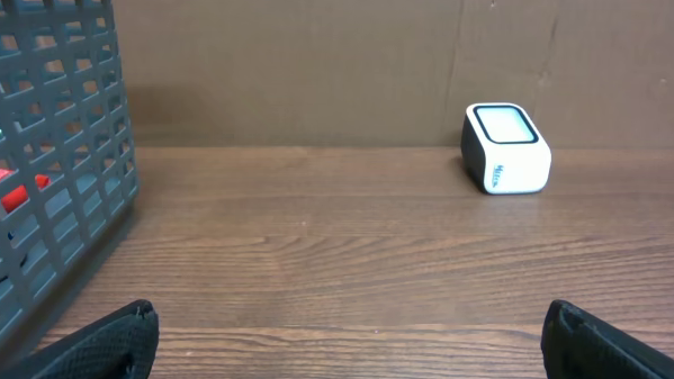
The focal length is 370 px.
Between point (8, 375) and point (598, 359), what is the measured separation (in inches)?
4.16

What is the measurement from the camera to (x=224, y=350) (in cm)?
27.8

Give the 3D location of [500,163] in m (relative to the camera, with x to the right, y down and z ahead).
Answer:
(0.201, -0.032, 0.446)

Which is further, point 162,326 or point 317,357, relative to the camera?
point 162,326

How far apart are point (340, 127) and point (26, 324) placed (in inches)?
17.77

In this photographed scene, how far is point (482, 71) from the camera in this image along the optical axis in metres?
0.549

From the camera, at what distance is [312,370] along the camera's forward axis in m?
0.262

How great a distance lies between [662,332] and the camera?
28.5 centimetres

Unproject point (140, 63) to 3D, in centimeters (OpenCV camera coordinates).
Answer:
(-29.8, -19.1, 55.6)

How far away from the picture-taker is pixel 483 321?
0.297 meters

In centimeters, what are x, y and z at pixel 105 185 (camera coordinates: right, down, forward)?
(-22.5, -0.4, 35.6)

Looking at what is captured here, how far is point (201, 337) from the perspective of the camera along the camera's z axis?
0.287m

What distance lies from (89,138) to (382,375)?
0.302 meters

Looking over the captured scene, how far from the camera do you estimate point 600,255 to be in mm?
366

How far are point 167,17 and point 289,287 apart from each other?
0.433 meters

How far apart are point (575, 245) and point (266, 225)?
0.337 metres

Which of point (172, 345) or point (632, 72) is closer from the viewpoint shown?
point (172, 345)

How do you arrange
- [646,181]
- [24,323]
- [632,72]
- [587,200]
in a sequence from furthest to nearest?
1. [632,72]
2. [646,181]
3. [587,200]
4. [24,323]

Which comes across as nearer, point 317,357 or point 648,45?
point 317,357

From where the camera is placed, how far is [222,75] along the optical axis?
22.16 inches

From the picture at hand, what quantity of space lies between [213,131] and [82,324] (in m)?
0.371

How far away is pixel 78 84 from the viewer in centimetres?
29.0

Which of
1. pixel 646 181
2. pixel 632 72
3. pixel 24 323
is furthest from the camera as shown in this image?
pixel 632 72
